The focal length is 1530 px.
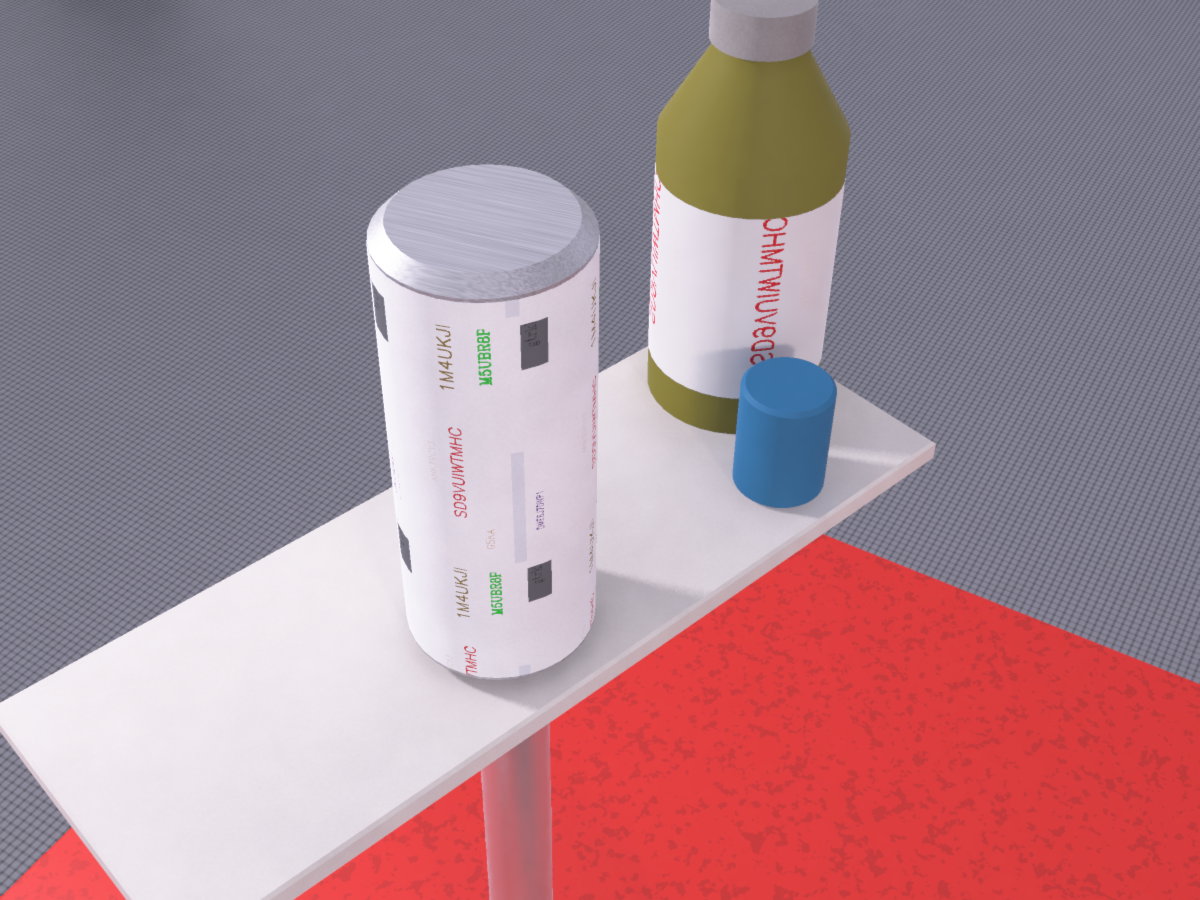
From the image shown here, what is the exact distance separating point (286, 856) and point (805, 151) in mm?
236

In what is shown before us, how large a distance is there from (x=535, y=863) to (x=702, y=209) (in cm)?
24.0

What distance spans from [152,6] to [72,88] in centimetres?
32.5

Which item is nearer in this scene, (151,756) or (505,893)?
(151,756)

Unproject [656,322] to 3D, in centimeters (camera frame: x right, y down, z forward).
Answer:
(1.8, -4.1, 48.9)

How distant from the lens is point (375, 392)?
6.590ft

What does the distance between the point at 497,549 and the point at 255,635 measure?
91 mm

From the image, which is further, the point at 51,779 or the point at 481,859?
the point at 481,859

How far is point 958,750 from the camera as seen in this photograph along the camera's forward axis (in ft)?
2.387

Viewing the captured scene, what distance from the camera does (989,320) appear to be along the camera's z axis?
214.2 cm

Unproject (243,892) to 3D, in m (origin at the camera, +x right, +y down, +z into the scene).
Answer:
(-0.086, 0.106, 0.367)

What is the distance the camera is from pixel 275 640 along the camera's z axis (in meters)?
0.427

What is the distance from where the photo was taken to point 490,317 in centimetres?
33.2

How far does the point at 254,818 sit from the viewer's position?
0.383 metres

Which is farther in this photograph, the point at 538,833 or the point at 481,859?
the point at 481,859

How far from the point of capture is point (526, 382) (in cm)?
34.6

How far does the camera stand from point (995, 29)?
110.98 inches
